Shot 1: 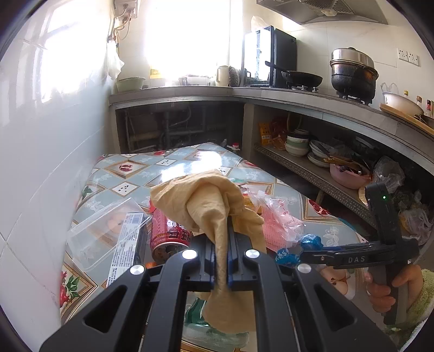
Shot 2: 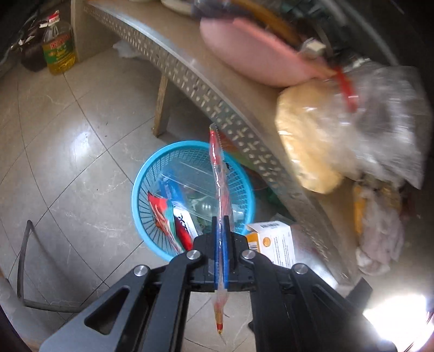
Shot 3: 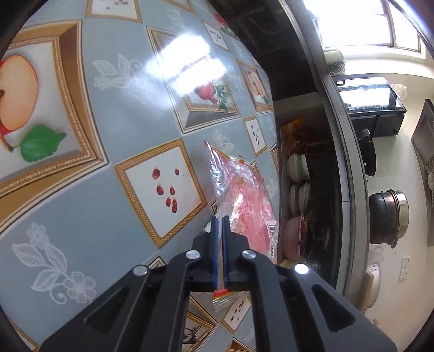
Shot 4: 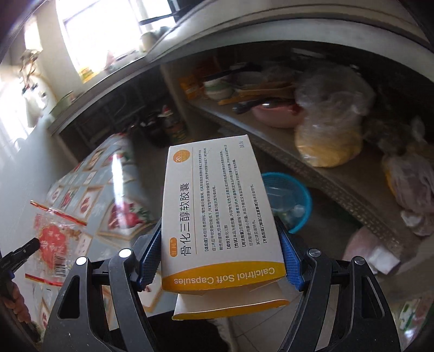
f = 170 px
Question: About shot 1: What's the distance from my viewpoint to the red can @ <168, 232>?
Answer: 21.1 centimeters, roughly.

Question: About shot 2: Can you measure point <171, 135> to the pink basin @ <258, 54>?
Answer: About 44.2 centimeters, straight-line.

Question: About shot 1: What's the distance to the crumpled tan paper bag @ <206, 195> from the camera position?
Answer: Around 10.2 centimeters.

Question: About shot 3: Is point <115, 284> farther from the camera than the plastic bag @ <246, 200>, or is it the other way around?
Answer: The plastic bag @ <246, 200> sits farther back.

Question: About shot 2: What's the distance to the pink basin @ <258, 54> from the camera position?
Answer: It's 16.4 centimeters away.

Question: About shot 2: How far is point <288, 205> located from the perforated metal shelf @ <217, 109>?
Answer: About 18.8 centimeters.

